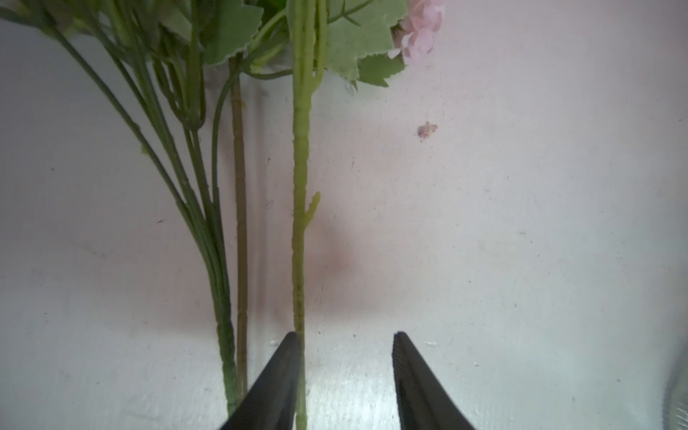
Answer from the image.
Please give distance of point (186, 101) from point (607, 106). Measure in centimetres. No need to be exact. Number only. 25
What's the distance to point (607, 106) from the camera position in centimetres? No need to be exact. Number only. 16
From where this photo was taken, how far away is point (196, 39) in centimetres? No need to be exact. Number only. 9
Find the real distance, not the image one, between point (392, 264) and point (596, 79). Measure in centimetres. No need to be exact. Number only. 18
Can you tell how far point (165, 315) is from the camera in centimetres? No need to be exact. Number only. 11
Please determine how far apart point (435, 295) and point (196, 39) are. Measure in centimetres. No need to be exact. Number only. 15
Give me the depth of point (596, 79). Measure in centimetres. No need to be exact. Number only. 16
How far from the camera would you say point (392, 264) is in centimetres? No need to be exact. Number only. 13
